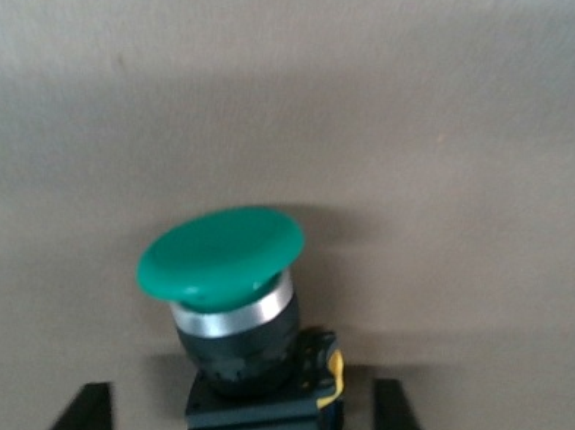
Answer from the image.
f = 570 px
(1) My fingers vs the green-capped button: how far apart, left to right?
Solution: Left 0.3 cm
(2) Which way, up or down in its own camera frame, should the end effector shift to point directly at the green-capped button?
[A] down
[B] up
Solution: B
(3) What's the depth of the green-capped button in this frame?
[A] 12.3 cm
[B] 20.3 cm
[C] 7.5 cm
Solution: A
